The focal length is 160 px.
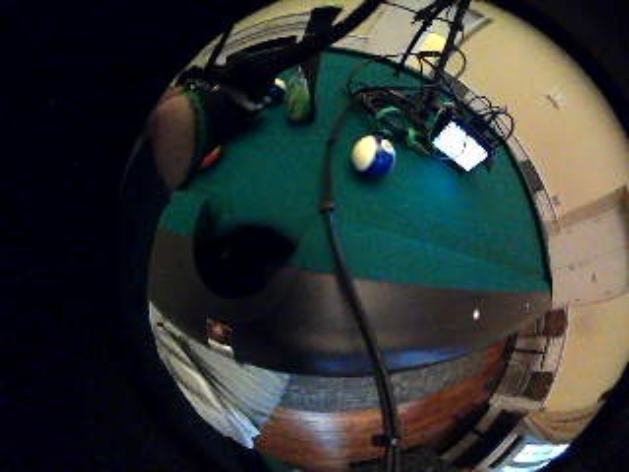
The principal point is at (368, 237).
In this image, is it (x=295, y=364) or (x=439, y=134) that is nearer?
(x=295, y=364)

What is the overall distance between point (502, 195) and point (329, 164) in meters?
0.533

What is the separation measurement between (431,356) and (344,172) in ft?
0.864

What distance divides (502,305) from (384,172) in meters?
0.304

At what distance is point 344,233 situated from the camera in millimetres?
156

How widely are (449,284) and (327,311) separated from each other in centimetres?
14.5

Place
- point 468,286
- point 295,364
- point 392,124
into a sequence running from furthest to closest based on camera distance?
point 392,124 > point 468,286 > point 295,364

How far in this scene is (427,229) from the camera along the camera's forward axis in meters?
0.233

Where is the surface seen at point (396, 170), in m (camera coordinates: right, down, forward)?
(0.046, -0.114, 0.252)

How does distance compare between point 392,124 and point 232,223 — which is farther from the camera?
point 392,124

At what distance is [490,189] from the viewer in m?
0.368

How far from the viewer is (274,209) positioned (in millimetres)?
168

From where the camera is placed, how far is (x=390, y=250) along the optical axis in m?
0.166

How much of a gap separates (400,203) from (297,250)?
0.523 feet

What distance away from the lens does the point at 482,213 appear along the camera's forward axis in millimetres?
308

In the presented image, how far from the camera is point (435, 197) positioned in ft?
0.862

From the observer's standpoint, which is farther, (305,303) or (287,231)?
(287,231)

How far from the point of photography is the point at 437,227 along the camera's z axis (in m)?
0.241

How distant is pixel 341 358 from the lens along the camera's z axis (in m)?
0.111

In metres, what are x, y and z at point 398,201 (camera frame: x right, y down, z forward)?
(0.043, -0.054, 0.231)

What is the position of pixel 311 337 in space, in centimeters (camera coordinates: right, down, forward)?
(-4.7, 8.1, 11.0)

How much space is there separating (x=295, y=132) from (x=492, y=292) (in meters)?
0.420

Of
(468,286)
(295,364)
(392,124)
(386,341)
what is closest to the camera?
(295,364)
